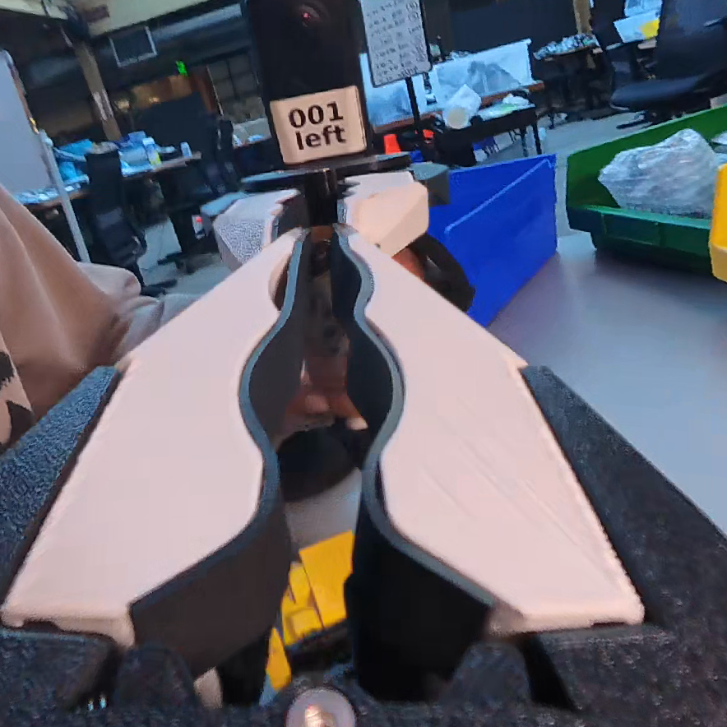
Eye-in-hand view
Tell which is farther away: the surface at [557, 383] or the surface at [701, 569]. the surface at [557, 383]
From the surface at [642, 259], how far is the surface at [655, 354]? 20.6 centimeters
Can you estimate how far the surface at [710, 48] is from the surface at [515, 378]? 401.3 centimeters
How far away from the viewer does the surface at [571, 434] sit? 8.7 centimeters
Depth to the surface at [515, 378], please. 9.4 centimeters
Say the depth of the surface at [642, 259]. 62.6 centimeters
Estimate the distance that separates the surface at [557, 383] and the surface at [571, 434]. 1.0 centimeters
